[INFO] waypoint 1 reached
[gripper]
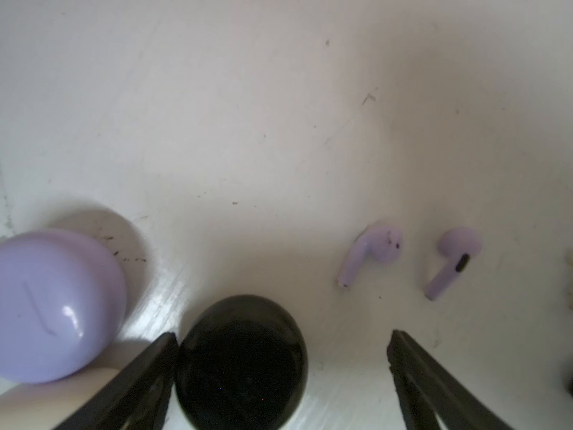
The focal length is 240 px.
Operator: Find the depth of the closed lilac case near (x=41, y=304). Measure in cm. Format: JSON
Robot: {"result_cm": 7.8}
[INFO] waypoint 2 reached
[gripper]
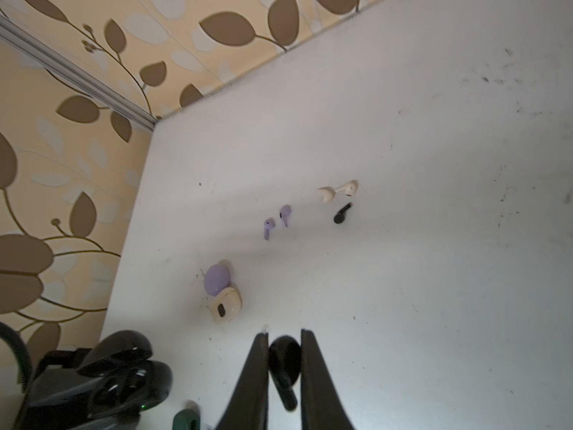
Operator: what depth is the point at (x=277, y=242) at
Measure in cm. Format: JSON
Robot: {"result_cm": 38.5}
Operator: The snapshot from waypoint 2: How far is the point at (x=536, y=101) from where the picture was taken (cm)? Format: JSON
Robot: {"result_cm": 26.0}
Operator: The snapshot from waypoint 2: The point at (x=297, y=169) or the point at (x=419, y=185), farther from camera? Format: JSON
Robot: {"result": "point at (x=297, y=169)"}
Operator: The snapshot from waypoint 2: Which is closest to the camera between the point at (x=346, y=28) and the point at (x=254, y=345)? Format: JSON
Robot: {"result": "point at (x=254, y=345)"}
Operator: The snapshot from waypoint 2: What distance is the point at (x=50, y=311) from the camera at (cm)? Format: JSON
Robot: {"result_cm": 55.7}
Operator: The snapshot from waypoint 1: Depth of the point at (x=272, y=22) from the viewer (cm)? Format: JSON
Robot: {"result_cm": 9.9}
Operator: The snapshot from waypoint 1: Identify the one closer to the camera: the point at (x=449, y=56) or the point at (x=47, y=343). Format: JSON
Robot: {"result": "point at (x=47, y=343)"}
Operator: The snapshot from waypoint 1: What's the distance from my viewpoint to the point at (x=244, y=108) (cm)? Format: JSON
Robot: {"result_cm": 9.9}
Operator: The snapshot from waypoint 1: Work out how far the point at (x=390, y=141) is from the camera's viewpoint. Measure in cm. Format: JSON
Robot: {"result_cm": 10.7}
